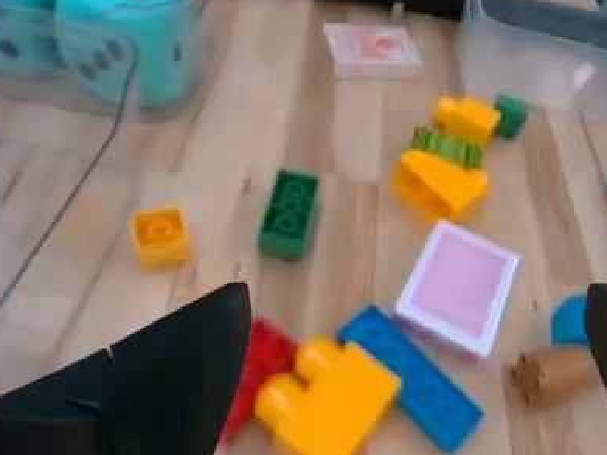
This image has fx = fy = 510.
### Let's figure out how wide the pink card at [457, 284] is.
6.9 cm

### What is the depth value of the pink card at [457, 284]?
34.7 cm

